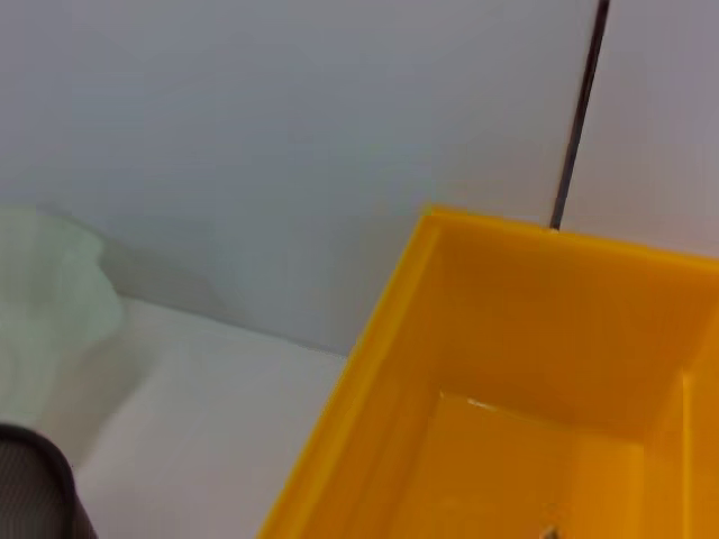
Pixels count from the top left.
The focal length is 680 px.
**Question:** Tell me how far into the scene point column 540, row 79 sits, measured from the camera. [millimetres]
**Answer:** about 263 millimetres

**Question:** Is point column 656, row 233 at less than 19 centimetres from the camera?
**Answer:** no

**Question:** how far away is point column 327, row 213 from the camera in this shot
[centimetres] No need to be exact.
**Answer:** about 34 centimetres

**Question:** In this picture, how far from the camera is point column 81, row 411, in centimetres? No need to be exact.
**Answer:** about 37 centimetres

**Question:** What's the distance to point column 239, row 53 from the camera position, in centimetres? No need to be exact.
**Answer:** about 30 centimetres

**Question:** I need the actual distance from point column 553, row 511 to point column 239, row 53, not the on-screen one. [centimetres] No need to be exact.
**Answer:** about 25 centimetres

